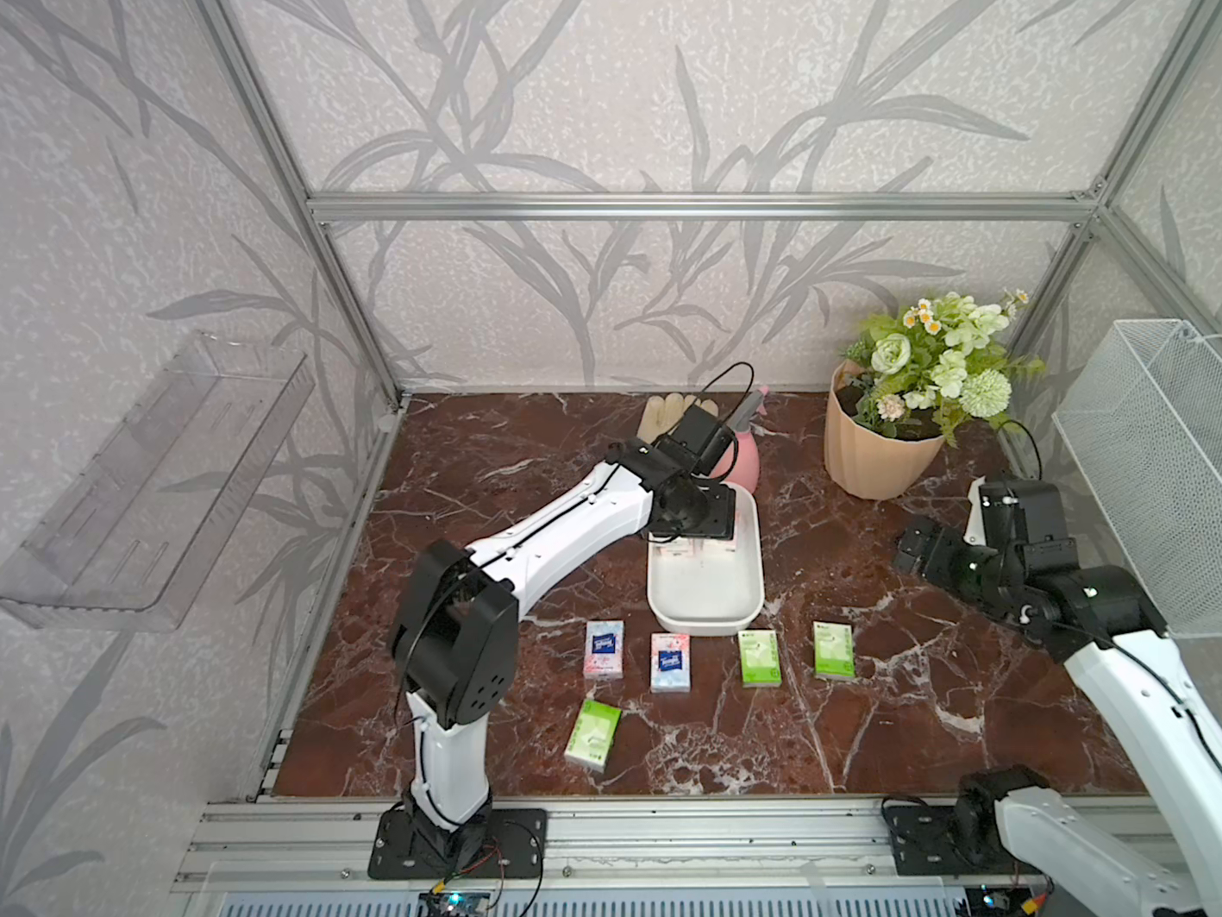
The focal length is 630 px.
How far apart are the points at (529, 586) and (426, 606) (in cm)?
8.0
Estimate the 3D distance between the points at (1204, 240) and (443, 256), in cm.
107.7
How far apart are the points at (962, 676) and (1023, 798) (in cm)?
25.6
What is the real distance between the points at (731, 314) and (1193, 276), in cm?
65.0
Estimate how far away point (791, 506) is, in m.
1.064
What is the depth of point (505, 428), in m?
1.177
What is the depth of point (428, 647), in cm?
50.7
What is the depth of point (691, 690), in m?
0.861
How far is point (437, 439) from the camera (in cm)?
116.0
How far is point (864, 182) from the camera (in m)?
0.959
